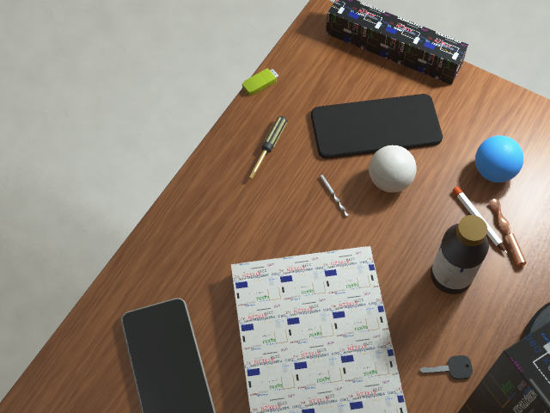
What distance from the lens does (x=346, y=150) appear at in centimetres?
103.5

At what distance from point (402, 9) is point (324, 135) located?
1.259 meters

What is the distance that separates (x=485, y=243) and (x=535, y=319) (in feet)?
0.347

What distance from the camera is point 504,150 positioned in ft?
3.209

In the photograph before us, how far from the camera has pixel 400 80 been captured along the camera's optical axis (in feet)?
3.599

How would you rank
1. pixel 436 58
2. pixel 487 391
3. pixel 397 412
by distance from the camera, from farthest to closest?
1. pixel 436 58
2. pixel 397 412
3. pixel 487 391

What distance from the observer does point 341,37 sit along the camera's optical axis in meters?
1.124

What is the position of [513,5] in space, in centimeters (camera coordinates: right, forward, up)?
(63.4, 220.3, 53.3)

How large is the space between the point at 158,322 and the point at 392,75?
452 mm

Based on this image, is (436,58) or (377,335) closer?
(377,335)

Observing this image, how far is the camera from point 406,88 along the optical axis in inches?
42.95

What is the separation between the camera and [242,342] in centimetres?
90.2

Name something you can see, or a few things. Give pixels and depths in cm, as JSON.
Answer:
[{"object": "pencil", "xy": [473, 211], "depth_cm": 99.3}, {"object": "box", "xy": [396, 39], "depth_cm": 107.5}]

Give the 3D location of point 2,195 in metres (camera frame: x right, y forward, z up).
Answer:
(-0.635, 1.927, 0.025)

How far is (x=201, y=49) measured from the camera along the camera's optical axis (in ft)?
6.999

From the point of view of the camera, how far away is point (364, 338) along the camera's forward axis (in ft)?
2.963

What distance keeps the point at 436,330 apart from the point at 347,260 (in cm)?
12.6

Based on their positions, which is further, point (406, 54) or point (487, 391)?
point (406, 54)
